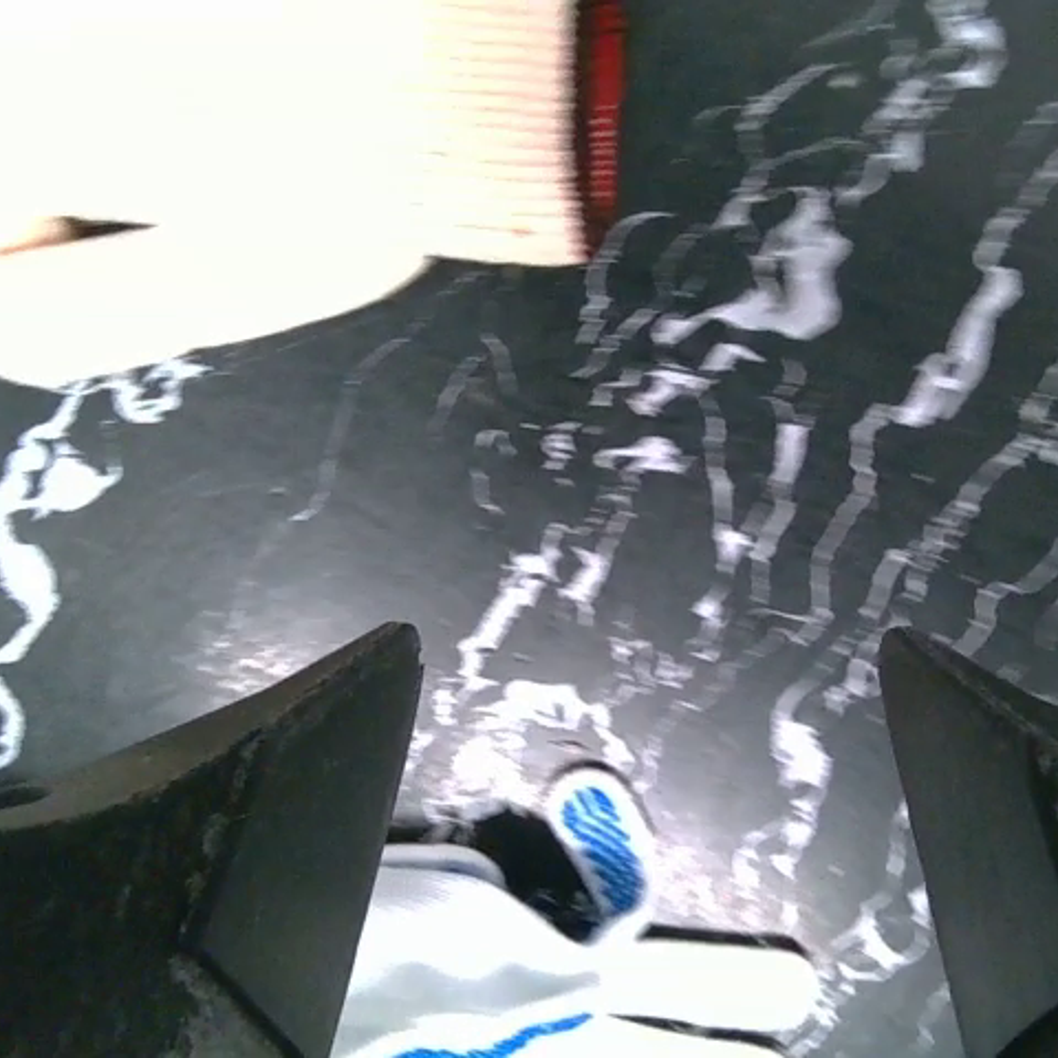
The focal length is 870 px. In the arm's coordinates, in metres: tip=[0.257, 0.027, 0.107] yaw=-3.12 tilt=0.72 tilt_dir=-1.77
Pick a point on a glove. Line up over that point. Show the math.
Glove: at (461, 975)
Going straight down, the gripper lands at: (587, 545)
Gap right in the picture ≈ -0.038 m
Gap up in the picture ≈ -0.114 m
Picture right, in the arm's axes = (cos(yaw), sin(yaw)) = (cos(-3.12), sin(-3.12)) = (-1.000, -0.022)
Picture up, in the arm's axes = (-sin(yaw), cos(yaw)) = (0.022, -1.000)
Move = gap right · picture right + gap up · picture up = -0.038 · (-1.000, -0.022) + (-0.114) · (0.022, -1.000) = (0.035, 0.115) m
Target = tip + move = (0.257, 0.027) + (0.035, 0.115) = (0.292, 0.142) m
Length of the move = √(0.035² + 0.115²) = 0.120 m
Lined up before the move (within 0.02 m)? 0.120 ≥ 0.02, so no
